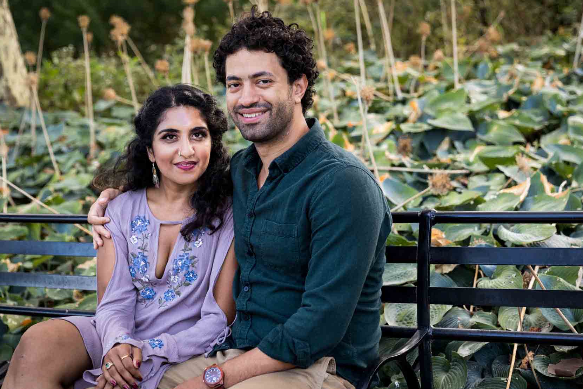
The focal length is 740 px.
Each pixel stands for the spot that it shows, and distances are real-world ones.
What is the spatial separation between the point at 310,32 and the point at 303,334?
18.5 ft

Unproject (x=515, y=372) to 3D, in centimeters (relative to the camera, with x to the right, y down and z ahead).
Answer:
(84, 66, 277)

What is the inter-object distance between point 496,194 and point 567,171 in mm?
477

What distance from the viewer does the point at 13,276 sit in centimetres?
313

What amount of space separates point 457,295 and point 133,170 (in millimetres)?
1195

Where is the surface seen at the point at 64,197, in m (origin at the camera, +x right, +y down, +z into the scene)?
(-1.48, 0.02, 4.82)

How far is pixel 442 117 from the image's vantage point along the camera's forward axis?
4.40m

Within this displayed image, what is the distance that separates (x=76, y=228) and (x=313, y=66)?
92.5 inches

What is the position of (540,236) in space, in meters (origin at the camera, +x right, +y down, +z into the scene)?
(0.97, 0.16, 2.88)

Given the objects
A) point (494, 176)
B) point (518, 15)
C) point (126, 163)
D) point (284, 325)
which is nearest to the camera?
point (284, 325)

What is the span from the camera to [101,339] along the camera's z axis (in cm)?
241

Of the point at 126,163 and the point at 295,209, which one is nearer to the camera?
the point at 295,209

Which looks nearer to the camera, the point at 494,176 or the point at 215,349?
the point at 215,349

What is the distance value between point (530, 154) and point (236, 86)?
7.39ft

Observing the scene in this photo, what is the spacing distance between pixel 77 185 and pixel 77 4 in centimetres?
827

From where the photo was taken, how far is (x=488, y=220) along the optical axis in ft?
7.57

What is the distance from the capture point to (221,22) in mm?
10745

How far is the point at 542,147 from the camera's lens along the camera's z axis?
156 inches

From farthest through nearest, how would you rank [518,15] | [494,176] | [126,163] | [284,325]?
[518,15], [494,176], [126,163], [284,325]

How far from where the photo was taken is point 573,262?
88.8 inches

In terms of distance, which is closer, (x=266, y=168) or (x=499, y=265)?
(x=266, y=168)

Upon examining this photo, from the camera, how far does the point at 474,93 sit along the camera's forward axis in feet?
16.3

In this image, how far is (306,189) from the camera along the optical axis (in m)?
2.13
